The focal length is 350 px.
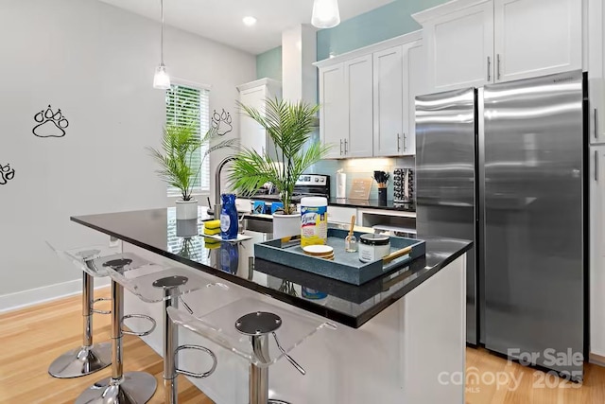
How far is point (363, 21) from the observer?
389 centimetres

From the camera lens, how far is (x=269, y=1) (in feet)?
11.9

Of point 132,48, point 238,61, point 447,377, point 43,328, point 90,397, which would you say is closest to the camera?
point 447,377

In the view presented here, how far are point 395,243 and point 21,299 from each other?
11.8 ft

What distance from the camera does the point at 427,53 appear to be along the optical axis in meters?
2.70

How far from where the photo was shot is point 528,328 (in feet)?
7.19

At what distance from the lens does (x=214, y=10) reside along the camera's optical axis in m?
3.81

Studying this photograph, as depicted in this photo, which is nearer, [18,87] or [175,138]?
[175,138]

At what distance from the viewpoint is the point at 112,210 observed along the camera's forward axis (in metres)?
3.76

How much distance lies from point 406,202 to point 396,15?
1.96m

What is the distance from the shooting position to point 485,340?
2379 millimetres

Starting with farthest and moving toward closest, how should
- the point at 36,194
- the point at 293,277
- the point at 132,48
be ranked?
the point at 132,48 > the point at 36,194 > the point at 293,277

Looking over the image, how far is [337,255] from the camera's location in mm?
1167

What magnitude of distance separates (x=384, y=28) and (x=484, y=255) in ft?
8.63

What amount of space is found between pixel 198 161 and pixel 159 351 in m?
2.73

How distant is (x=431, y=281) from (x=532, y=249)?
1379mm

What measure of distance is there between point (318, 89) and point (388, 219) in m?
1.95

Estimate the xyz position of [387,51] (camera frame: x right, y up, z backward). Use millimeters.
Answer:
(814, 1447, -3328)

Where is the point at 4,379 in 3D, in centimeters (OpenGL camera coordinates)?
(-179, -107, -208)

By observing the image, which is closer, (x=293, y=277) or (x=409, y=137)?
(x=293, y=277)

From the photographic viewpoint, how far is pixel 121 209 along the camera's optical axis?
3.83 meters

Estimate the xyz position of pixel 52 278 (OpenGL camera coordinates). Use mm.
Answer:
(-2466, -755, -3410)

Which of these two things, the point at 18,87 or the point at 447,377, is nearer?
the point at 447,377
